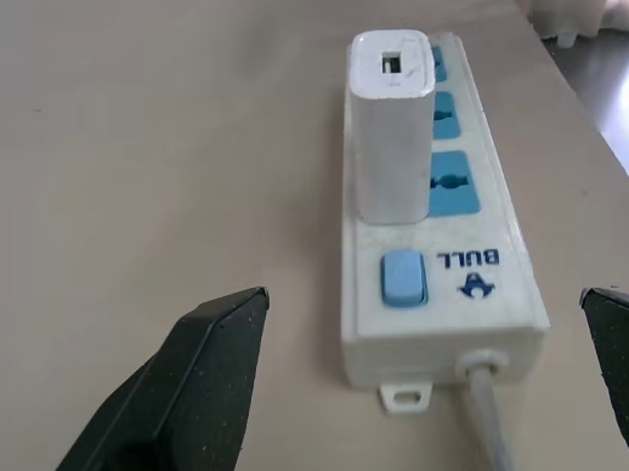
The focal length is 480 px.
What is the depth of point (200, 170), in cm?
22.9
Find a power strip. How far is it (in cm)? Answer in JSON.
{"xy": [443, 301], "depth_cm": 13.3}
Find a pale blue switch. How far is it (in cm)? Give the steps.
Position in the image: (403, 274)
Edge pixels: (382, 280), (425, 276)
Apparent span = √((425 − 382)² + (280 − 276)²) = 43 px
Actual span ≈ 1.2 cm
Depth = focal length × actual span / apparent span = 480 × 1.2 / 43 = 13.4 cm
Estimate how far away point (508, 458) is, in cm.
13.3
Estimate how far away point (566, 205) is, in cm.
20.7
